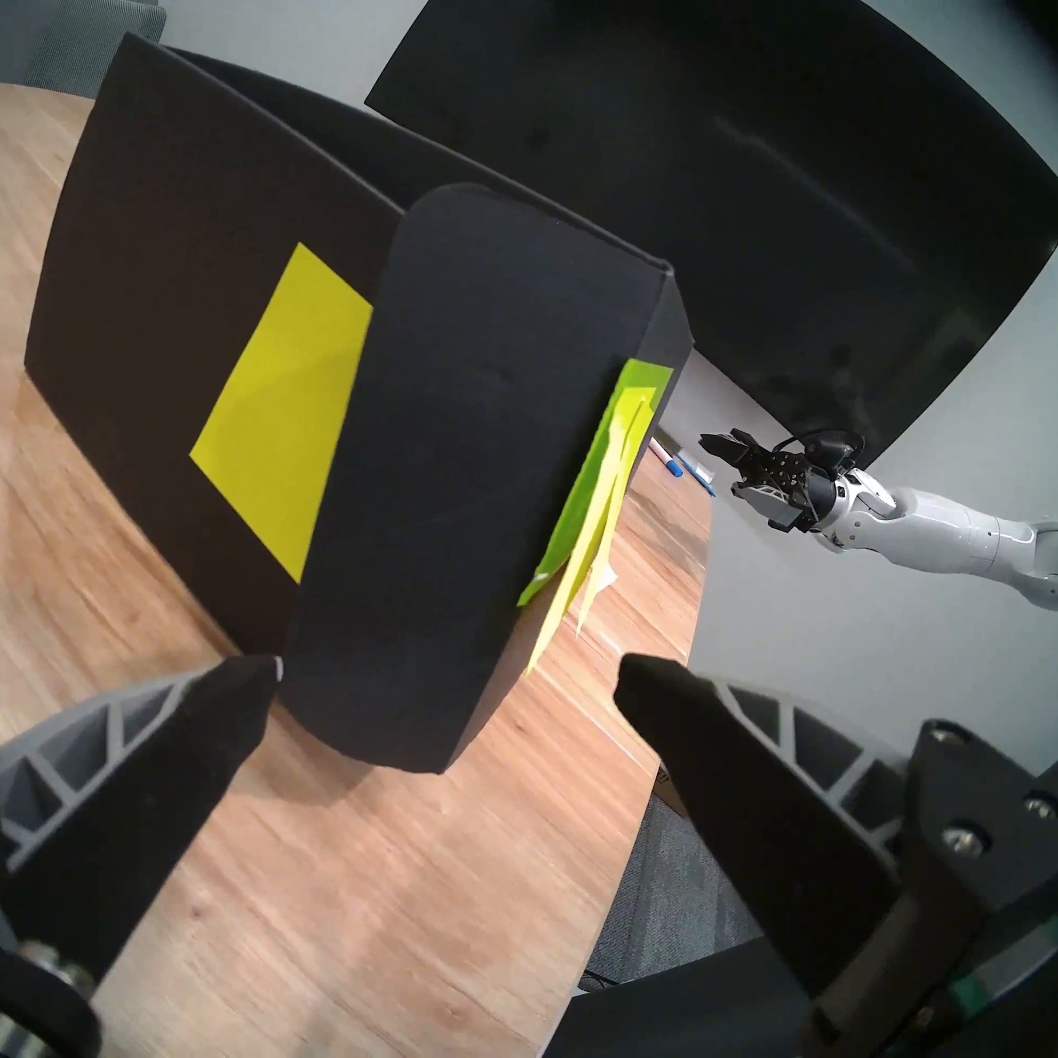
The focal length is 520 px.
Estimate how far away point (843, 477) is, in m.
0.577
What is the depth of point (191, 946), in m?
0.115
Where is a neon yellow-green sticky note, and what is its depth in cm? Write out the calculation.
Position in the image: (270, 435)
Opposite edges: (244, 520), (315, 255)
Span in pixels = √((315 − 244)² + (520 − 255)²) = 274 px
Actual span ≈ 7.9 cm
Depth = focal length × actual span / span in pixels = 520 × 7.9 / 274 = 15.0 cm
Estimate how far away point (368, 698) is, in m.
0.133
